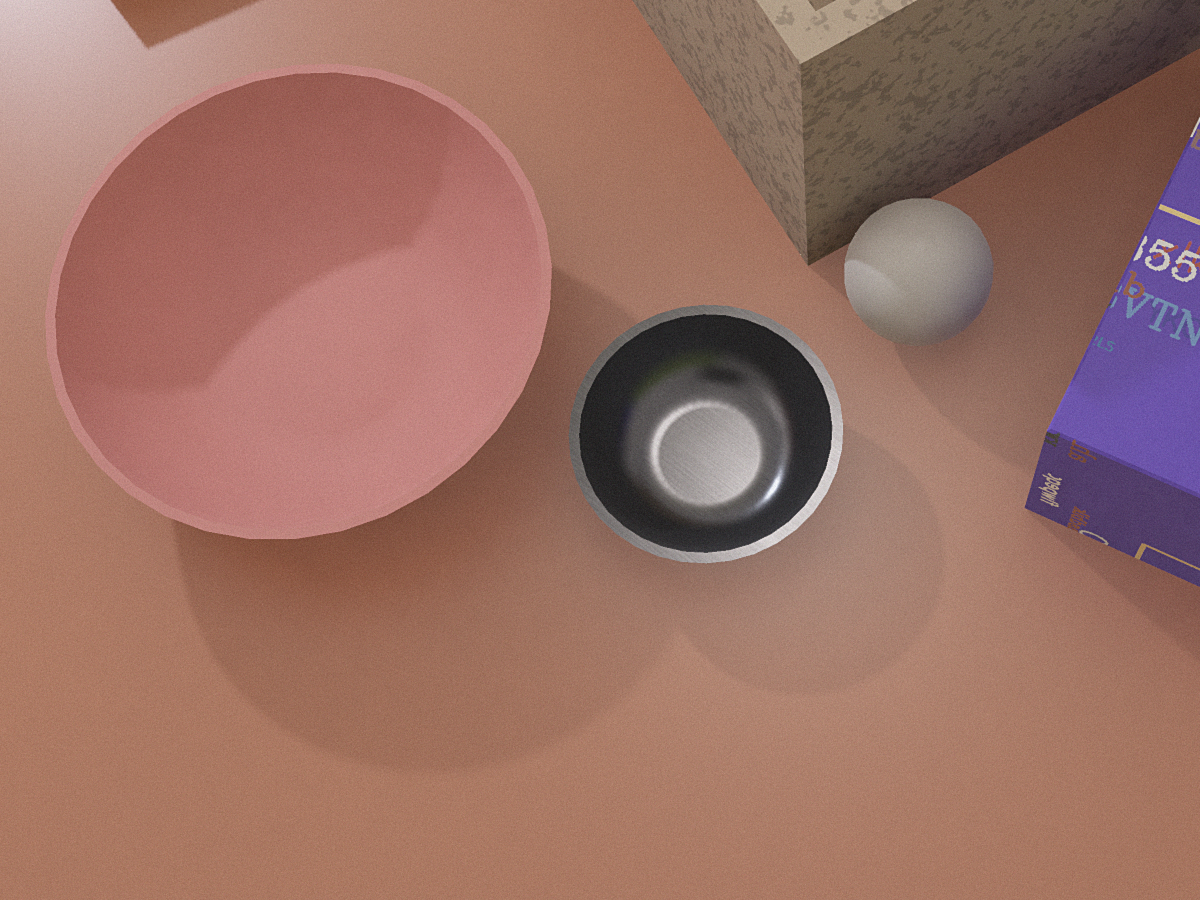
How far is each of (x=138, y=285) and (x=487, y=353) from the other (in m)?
0.11

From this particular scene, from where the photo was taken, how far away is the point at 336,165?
61.1 centimetres

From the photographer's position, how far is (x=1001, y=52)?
539 mm

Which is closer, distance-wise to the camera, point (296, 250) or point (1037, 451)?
point (1037, 451)

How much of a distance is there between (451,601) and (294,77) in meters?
0.17

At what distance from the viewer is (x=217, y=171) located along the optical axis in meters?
0.61

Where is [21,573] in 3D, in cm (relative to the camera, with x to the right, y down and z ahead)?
(-17.5, 3.7, 59.5)

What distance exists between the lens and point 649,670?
56.3cm

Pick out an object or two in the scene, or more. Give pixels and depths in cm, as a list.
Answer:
- bowl (705,433): 58.0 cm

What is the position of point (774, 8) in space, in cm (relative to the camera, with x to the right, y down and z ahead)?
(4.4, -11.0, 49.2)

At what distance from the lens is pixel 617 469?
574 millimetres

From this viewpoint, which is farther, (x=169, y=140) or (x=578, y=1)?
(x=578, y=1)

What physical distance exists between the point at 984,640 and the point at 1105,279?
0.384 feet

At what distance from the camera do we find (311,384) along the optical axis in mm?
600

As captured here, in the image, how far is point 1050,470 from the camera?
528mm

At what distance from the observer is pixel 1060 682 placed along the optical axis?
21.59 inches

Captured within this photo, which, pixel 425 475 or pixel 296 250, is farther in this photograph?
pixel 296 250

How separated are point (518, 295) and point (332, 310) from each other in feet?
0.21
